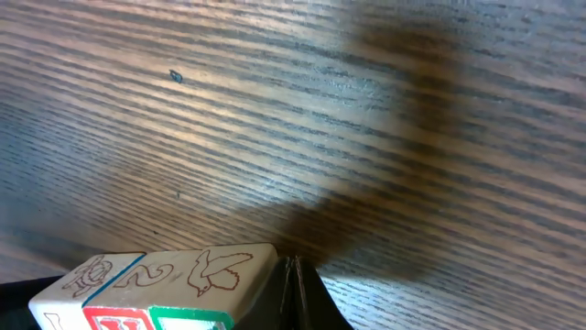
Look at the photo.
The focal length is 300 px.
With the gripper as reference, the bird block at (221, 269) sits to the left.
